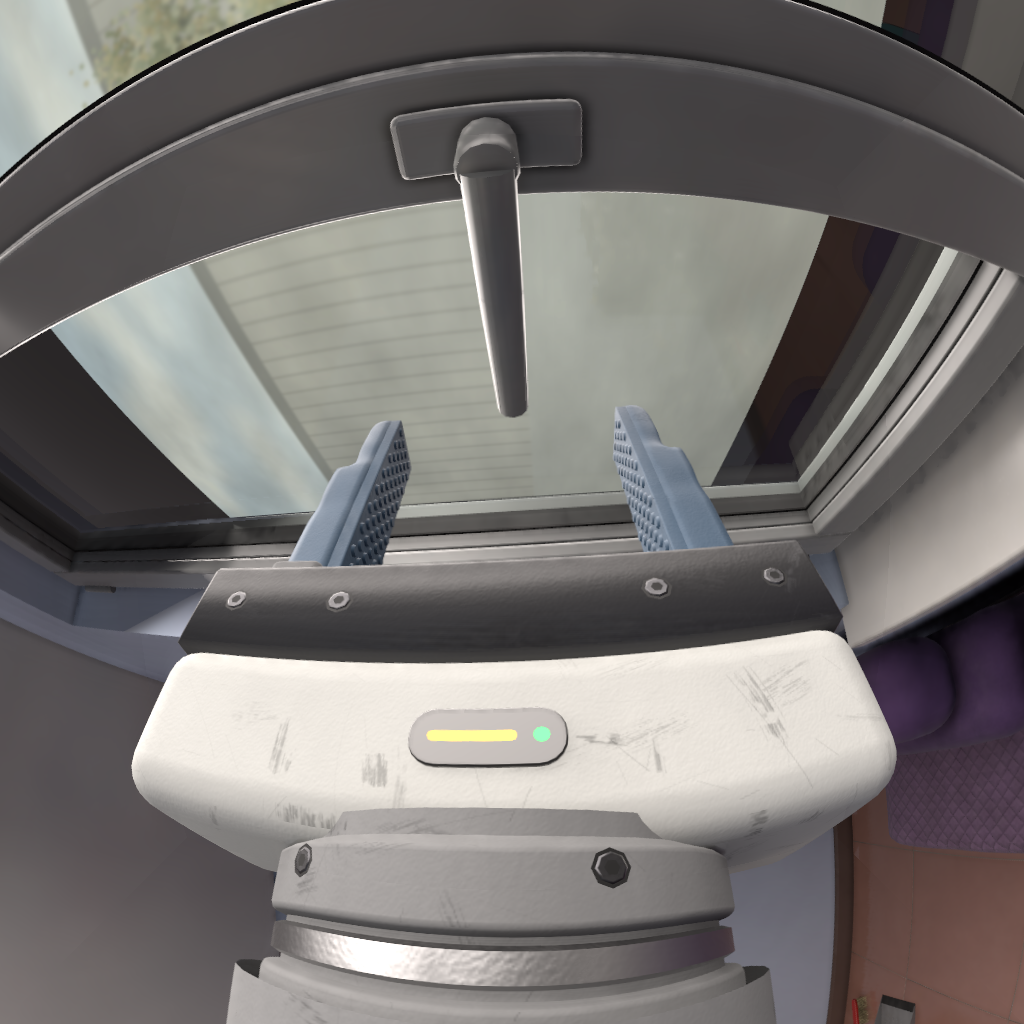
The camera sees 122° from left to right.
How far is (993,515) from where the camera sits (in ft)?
0.938

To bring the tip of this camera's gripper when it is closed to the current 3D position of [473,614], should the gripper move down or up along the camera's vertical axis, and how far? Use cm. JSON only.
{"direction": "down", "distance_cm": 4.1}

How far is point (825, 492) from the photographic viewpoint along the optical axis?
0.461 m

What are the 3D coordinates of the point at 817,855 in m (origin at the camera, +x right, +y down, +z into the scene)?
(1.333, 1.498, 1.419)

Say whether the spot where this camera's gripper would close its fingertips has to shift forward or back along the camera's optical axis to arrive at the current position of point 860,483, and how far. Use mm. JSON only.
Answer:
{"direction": "forward", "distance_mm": 231}

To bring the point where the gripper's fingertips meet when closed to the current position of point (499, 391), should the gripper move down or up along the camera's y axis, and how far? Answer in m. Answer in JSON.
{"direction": "up", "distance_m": 0.029}

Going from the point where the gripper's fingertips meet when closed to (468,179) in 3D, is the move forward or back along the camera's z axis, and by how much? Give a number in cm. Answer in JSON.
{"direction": "back", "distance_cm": 4.1}

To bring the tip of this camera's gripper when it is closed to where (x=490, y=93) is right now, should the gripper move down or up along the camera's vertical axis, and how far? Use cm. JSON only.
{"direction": "up", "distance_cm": 12.6}

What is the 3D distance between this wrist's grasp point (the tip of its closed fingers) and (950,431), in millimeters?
424

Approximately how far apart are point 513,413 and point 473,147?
126 mm

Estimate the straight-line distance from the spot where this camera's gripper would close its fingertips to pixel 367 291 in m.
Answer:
2.218

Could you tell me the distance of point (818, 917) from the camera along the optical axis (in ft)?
4.147

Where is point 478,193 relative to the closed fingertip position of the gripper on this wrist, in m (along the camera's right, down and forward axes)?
(-0.009, -0.071, -0.038)

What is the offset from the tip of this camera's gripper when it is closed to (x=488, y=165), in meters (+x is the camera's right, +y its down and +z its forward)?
(-0.006, -0.080, -0.042)

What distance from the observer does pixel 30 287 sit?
153 mm

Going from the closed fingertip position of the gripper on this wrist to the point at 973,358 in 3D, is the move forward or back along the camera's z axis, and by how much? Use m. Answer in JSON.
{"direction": "forward", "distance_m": 0.063}

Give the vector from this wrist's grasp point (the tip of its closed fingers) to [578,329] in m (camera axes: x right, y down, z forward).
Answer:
(0.336, -0.896, 2.134)

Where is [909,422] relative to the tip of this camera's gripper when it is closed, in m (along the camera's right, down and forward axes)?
(0.342, -0.052, 0.148)
